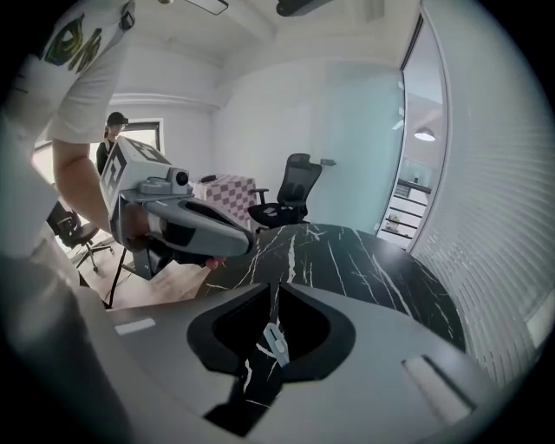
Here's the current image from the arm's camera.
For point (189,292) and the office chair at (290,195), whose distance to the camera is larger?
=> The office chair at (290,195)
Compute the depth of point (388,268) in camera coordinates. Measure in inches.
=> 14.7 inches
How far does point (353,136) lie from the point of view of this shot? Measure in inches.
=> 49.1 inches
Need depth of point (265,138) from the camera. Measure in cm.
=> 181.8 centimetres
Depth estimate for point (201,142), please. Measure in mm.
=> 2298 millimetres
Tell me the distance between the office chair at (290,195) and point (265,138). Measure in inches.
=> 40.1 inches
